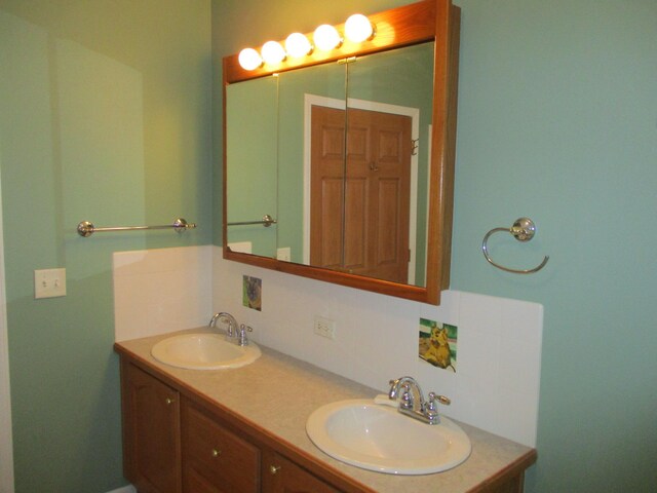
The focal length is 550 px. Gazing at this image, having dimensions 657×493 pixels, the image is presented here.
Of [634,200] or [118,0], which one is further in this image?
[118,0]

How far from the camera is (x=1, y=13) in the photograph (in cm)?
201

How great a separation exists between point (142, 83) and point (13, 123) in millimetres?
551

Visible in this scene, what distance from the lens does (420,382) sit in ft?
5.88

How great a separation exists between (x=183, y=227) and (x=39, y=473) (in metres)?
1.17

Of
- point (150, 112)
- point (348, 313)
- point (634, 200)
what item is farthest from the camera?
point (150, 112)

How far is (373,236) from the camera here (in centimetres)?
184

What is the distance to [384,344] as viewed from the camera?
189 centimetres

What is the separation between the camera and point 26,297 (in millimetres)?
2152

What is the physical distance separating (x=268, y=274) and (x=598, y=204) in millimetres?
1390

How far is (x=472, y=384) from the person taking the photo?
1649mm

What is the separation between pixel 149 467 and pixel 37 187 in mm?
1224

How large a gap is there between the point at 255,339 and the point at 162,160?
2.97 ft

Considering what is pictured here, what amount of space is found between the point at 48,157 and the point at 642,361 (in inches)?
83.4

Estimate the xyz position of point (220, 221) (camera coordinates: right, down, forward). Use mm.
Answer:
(-519, -120, 2643)

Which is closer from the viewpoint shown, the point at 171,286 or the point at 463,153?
the point at 463,153

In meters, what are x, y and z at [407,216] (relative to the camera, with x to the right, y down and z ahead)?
(0.25, -0.09, 1.72)

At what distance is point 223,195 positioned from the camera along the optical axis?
2512mm

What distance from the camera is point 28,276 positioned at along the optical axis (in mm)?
2148

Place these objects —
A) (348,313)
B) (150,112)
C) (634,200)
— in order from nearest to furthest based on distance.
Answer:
(634,200) → (348,313) → (150,112)

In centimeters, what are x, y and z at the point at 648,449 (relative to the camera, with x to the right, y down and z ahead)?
(76, 48, 132)

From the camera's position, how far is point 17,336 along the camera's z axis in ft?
7.04
